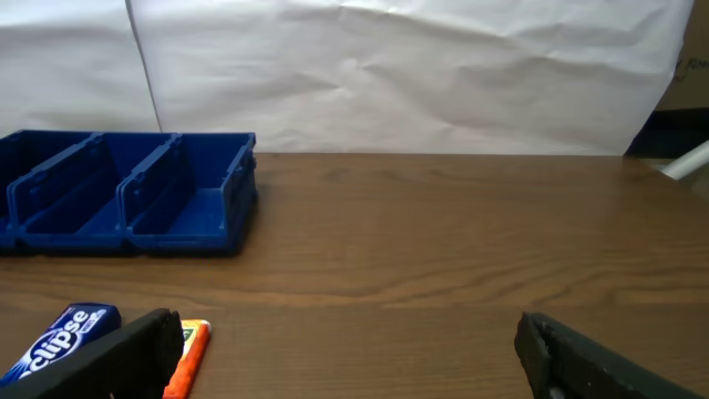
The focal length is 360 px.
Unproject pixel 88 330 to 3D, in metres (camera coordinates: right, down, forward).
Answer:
(-0.191, 0.092, 0.259)

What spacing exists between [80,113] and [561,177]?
0.746 metres

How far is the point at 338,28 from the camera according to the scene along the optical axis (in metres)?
0.505

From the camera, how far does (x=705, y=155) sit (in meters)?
0.715

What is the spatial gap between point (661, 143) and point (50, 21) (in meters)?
1.104

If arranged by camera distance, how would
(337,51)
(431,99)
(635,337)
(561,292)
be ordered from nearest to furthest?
1. (635,337)
2. (561,292)
3. (337,51)
4. (431,99)

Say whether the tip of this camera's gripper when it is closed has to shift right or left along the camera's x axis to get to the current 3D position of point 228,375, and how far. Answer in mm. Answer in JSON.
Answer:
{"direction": "left", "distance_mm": 90}

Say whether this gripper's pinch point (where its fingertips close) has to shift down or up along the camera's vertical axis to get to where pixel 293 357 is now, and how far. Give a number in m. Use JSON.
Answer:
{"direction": "down", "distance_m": 0.087}

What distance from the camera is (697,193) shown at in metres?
0.516

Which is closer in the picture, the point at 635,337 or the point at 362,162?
the point at 635,337

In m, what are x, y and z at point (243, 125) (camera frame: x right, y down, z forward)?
(-0.173, -0.122, 0.572)

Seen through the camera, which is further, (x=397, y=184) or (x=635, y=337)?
(x=397, y=184)

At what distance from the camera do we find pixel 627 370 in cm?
6.4

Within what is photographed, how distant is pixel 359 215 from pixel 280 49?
0.268m

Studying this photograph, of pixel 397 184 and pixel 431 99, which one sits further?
pixel 431 99

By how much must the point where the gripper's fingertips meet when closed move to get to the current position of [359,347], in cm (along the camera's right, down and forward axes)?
(0.5, 8.3, 18.4)

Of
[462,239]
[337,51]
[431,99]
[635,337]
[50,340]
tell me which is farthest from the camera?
[431,99]

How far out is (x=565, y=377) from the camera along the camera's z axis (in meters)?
0.078

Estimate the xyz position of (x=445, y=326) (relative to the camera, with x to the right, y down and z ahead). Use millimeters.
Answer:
(78, 103, 303)

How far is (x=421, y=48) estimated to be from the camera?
52.3cm

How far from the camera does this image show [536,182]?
21.13 inches

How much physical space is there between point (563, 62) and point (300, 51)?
38.8cm

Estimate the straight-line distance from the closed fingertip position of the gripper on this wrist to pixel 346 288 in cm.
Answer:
24.6

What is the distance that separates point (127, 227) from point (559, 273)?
42.5cm

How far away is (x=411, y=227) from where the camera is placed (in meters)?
0.428

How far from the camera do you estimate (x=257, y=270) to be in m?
0.358

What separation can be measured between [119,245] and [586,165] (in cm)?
66.5
